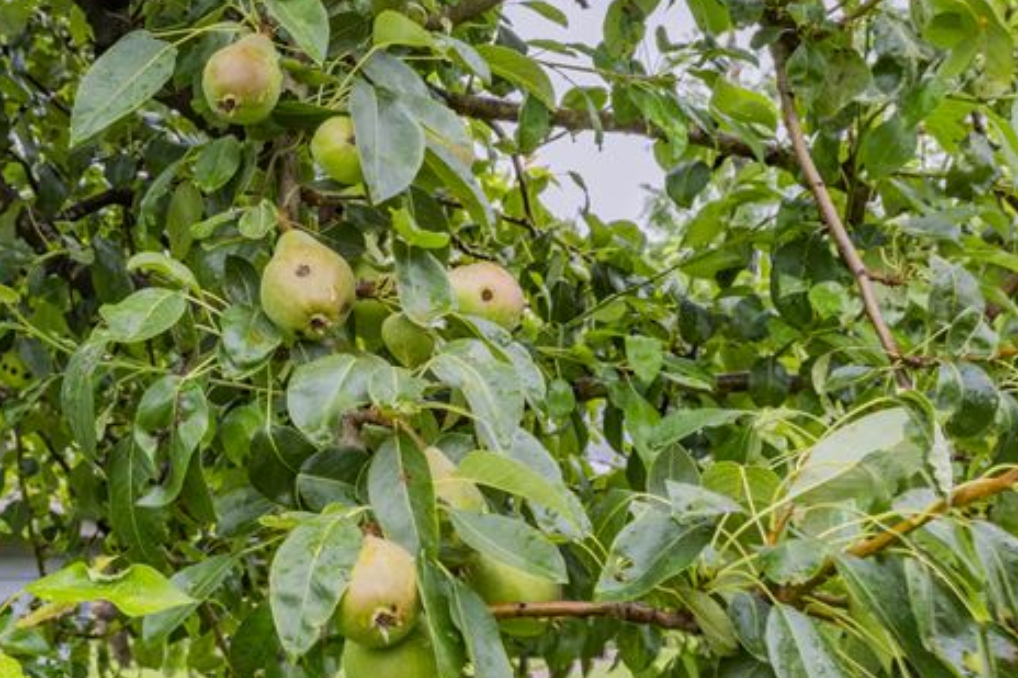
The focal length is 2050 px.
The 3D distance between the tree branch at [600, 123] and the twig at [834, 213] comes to 0.3 m.
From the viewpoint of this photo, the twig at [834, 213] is 1.6 m away.
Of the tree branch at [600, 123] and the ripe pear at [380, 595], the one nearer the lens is the ripe pear.
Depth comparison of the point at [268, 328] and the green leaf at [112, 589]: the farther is the point at [268, 328].
